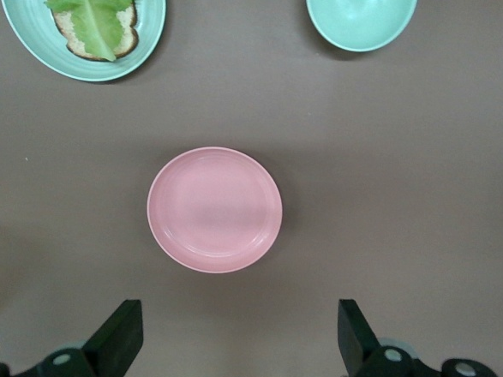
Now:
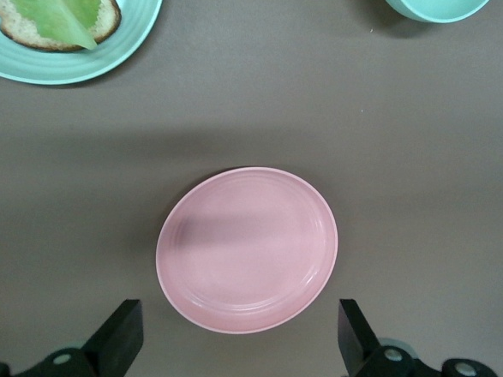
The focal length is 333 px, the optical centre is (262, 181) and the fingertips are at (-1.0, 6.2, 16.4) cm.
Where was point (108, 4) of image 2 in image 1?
[129, 32]
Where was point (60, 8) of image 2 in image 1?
[97, 36]
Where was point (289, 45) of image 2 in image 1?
[253, 63]
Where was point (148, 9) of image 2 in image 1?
[154, 36]
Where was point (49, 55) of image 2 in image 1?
[93, 62]
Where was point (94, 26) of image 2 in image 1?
[119, 46]
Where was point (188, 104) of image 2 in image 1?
[179, 100]
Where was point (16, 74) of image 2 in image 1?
[73, 73]
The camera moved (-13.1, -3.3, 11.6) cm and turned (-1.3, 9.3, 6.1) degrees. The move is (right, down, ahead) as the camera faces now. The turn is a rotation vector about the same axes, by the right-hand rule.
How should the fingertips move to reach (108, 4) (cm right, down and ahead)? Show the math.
Same point in image 1: (129, 32)
Lens distortion: small
Without the rotation = (129, 32) rotated by (1.3, -9.3, -6.1) degrees = (42, 29)
Disparity in x = 42 - 108 = -66 px
Pixels from centre = 42 - 262 = -220 px
Depth = (focal length * move right - pixels from centre * move ahead) / disparity = (333 * (-13.1) - (-220) * 11.6) / (-66) = (-4362.3 - (-2552)) / (-66) = -1810.3 / (-66) = 27.4 cm
Right of the camera: about -12.8 cm
Down from the camera: about -14.7 cm
From the fingertips = (right, down, depth) - fingertips = (-12.8, -14.7, 27.4) - (-1.0, 6.2, 16.4) = (-11.8, -20.9, 11.0) cm
Between the fingers? no
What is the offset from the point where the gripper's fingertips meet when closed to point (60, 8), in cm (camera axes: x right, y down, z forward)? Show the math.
Same point in image 1: (97, 36)
Lens distortion: small
Without the rotation = (97, 36) rotated by (1.3, -9.3, -6.1) degrees = (3, 34)
Disparity in x = 3 - 60 = -57 px
Pixels from centre = 3 - 262 = -259 px
Depth = (focal length * move right - pixels from centre * move ahead) / disparity = (333 * (-13.1) - (-259) * 11.6) / (-57) = (-4362.3 - (-3004.4)) / (-57) = -1357.9 / (-57) = 23.8 cm
Right of the camera: about -14.6 cm
Down from the camera: about -12.5 cm
From the fingertips = (right, down, depth) - fingertips = (-14.6, -12.5, 23.8) - (-1.0, 6.2, 16.4) = (-13.6, -18.7, 7.4) cm
Between the fingers? no
